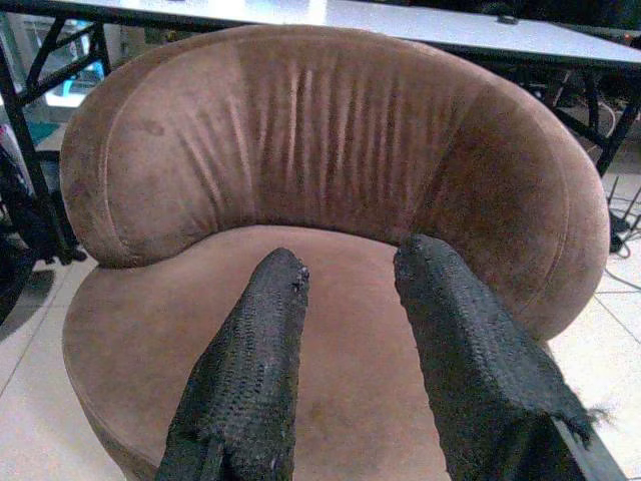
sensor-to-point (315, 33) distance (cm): 79.2
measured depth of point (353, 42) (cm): 78.8
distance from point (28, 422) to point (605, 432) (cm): 128.5
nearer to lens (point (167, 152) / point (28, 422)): point (167, 152)
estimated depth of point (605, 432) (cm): 96.6
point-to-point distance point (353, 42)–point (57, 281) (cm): 102.9
